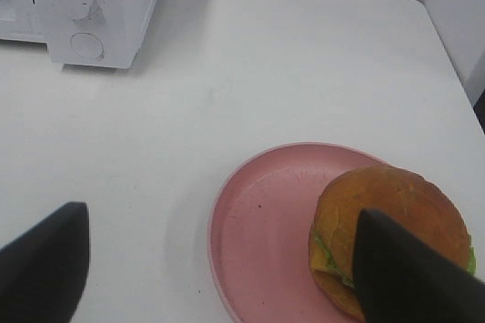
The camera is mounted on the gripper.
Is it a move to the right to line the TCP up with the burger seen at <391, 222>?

yes

